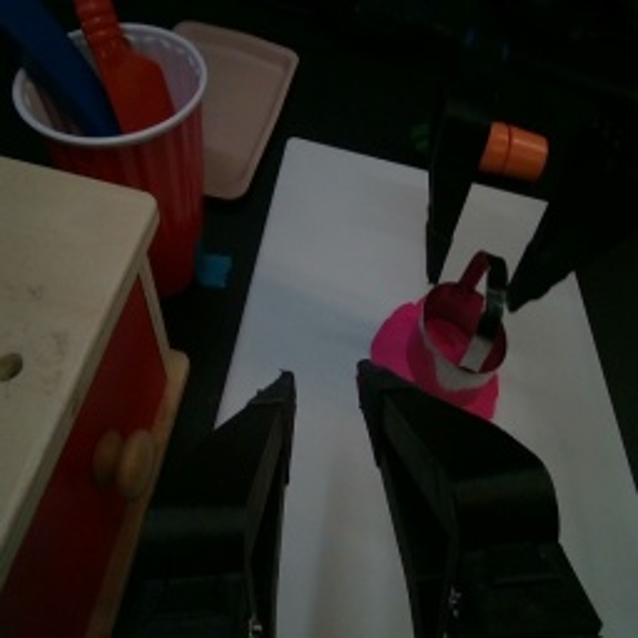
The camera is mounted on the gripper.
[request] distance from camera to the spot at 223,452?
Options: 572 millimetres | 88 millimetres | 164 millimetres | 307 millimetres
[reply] 88 millimetres
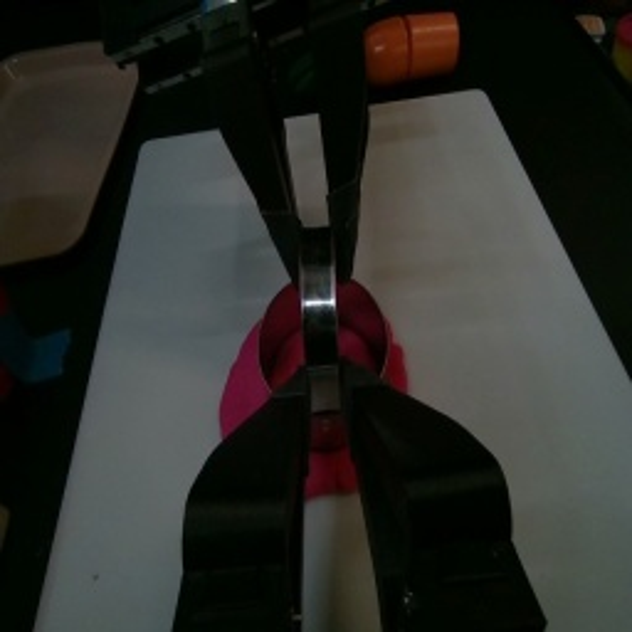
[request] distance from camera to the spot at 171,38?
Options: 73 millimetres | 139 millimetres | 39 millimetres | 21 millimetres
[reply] 139 millimetres
